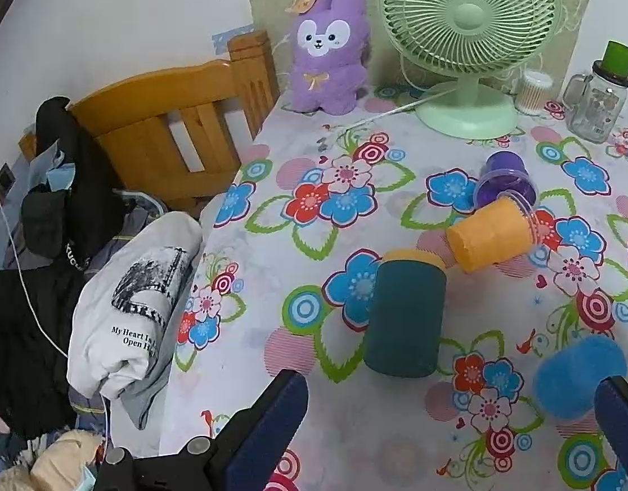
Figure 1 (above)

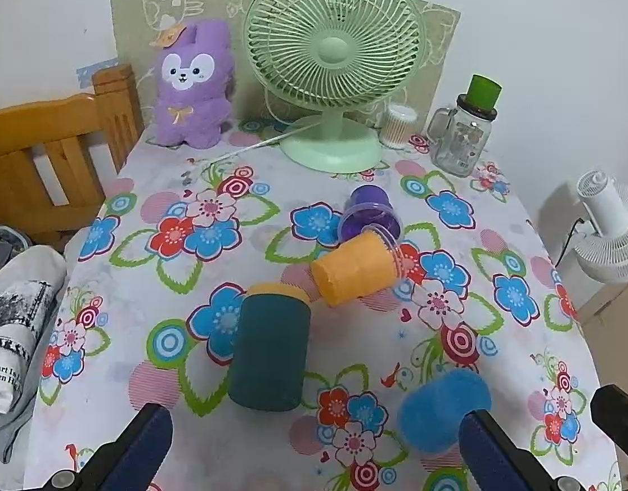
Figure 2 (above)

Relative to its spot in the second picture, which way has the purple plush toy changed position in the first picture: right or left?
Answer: right
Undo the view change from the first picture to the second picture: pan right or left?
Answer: left
